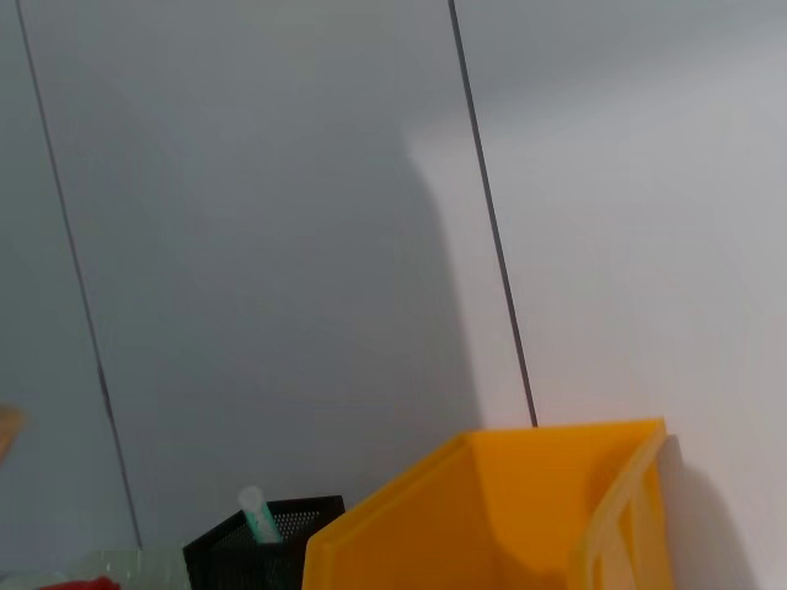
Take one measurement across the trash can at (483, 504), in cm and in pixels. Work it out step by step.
True size ≈ 18.4 cm
Edges: (358, 504), (659, 504)
Apparent size = 659 - 358 = 301 px
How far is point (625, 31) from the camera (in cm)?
46.7
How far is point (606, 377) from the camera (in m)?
0.498
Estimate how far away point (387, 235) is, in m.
0.551
